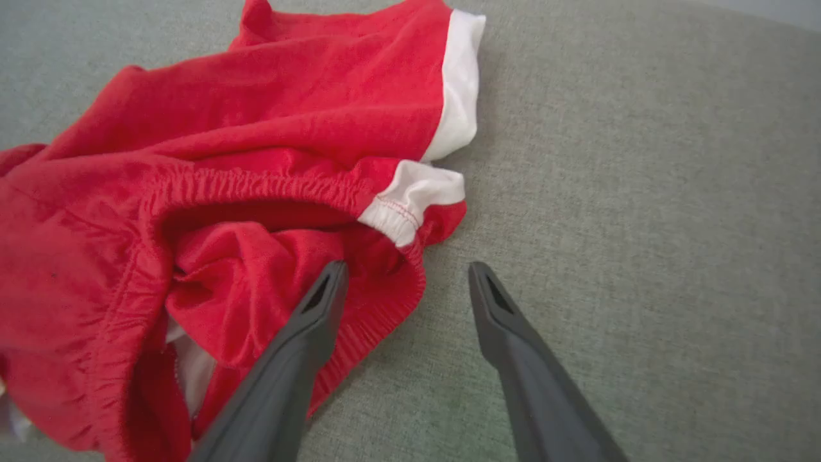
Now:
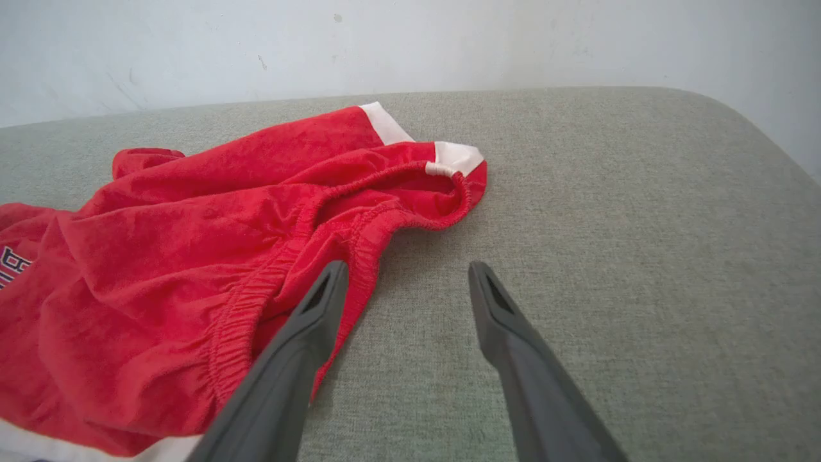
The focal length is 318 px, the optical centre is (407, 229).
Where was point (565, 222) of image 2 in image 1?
[709, 203]
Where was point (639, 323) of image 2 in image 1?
[757, 342]
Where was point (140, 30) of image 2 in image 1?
out of view
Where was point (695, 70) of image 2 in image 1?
out of view
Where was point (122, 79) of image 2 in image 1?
out of view
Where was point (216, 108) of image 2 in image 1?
out of view
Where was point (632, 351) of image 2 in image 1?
[740, 370]
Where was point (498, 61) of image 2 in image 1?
out of view
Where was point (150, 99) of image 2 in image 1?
out of view
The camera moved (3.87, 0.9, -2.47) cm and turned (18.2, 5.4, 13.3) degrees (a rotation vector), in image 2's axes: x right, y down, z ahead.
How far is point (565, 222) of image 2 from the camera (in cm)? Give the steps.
Same point in image 1: (709, 203)
Lens distortion: too large to triangulate
Estimated depth ~ 19.3 cm
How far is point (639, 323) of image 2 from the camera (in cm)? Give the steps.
Same point in image 1: (757, 342)
Lens distortion: too large to triangulate
Estimated depth ~ 15.2 cm
